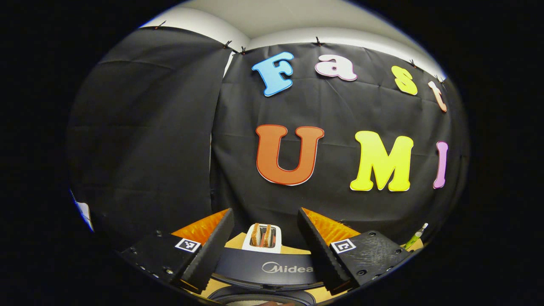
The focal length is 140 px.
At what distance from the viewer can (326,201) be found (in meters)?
0.52

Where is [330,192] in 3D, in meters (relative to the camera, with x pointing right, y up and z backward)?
(0.253, -0.183, -0.517)

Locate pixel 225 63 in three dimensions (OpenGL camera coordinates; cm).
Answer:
(-29.8, 67.7, -65.5)

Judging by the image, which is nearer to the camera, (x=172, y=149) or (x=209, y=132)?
(x=172, y=149)

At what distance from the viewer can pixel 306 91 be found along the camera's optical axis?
1.922 ft

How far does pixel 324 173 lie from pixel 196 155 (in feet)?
2.01

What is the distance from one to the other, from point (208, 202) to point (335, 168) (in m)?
0.68

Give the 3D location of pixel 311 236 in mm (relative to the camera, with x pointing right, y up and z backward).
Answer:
(35, -81, -94)

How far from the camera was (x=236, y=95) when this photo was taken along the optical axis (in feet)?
2.24

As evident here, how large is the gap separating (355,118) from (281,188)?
1.623 ft

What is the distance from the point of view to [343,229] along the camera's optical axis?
0.09 m

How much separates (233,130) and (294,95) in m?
0.37

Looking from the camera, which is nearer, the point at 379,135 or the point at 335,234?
the point at 335,234

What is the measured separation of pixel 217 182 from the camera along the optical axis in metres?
0.68

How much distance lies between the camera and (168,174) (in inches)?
19.52

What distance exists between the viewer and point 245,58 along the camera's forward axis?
2.347 feet

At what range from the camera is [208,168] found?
0.66m

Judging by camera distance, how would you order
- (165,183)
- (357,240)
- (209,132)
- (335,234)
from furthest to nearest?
1. (209,132)
2. (165,183)
3. (335,234)
4. (357,240)

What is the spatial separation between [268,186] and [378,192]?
522 mm

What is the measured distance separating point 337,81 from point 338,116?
0.751 feet

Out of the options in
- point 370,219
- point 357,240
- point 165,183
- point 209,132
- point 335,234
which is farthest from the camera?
point 209,132

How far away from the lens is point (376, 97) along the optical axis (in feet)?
1.50
